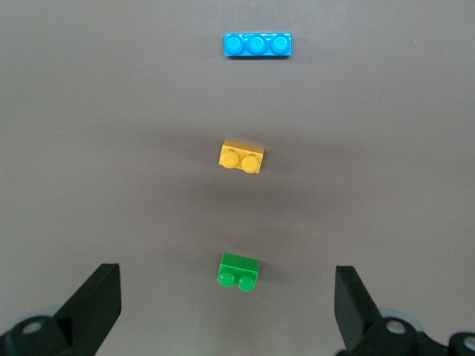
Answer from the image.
Prompt: How far should the end effector advance along its axis to be level with the blue three-stud brick at (240, 44)?
Response: Approximately 0.348 m.

Prompt: What distance along the pointing axis separates the jaws from the green brick at (237, 270)?
Response: Something like 0.401 m.

Prompt: In this image, is the yellow block less than 0.19 m from the tips of the fingers?
Response: No

